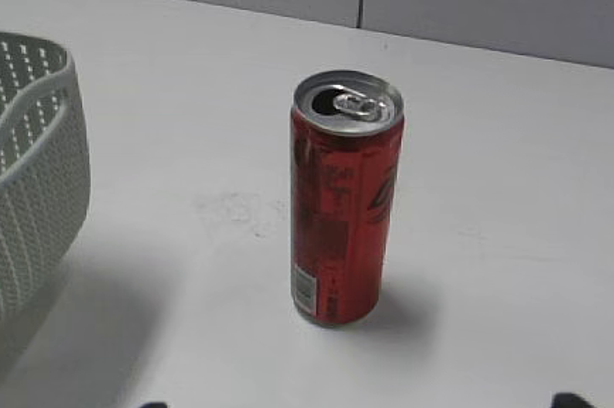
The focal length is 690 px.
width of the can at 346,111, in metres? 0.049 metres
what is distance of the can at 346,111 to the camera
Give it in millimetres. 317 millimetres
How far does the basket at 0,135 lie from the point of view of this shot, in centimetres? 28.8 centimetres
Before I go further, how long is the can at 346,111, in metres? 0.140 metres
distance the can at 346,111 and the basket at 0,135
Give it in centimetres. 14.5 centimetres
